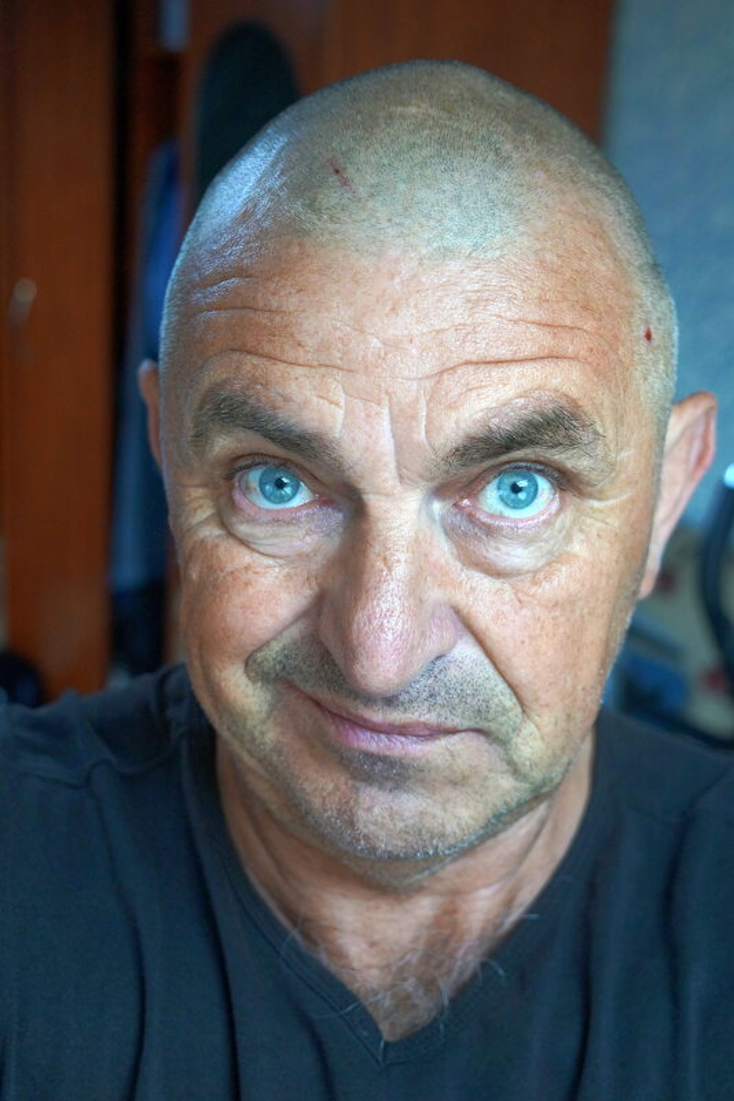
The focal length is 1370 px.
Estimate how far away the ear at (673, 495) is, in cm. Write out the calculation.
Edge pixels: (683, 399), (651, 591)
True size ≈ 6.6 cm
Apparent size = √((683 - 651)² + (591 - 399)²) = 195 px
Depth = focal length × true size / apparent size = 1370 × 6.6 / 195 = 46.4 cm
